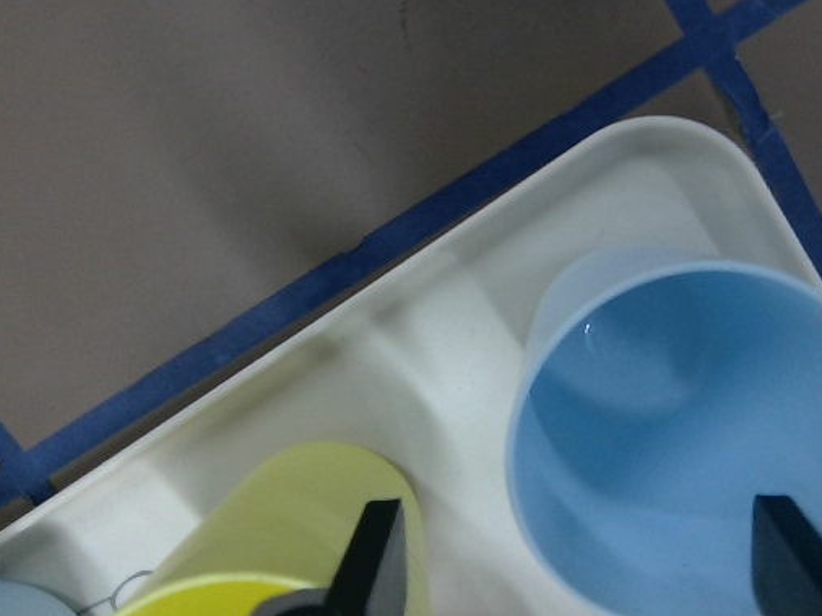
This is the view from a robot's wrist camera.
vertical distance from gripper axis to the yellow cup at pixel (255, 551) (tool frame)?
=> 0.002 m down
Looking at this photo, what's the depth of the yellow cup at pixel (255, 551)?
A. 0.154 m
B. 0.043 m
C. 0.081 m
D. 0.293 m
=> A. 0.154 m
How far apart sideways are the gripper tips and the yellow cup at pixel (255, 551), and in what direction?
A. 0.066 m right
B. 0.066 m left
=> B. 0.066 m left
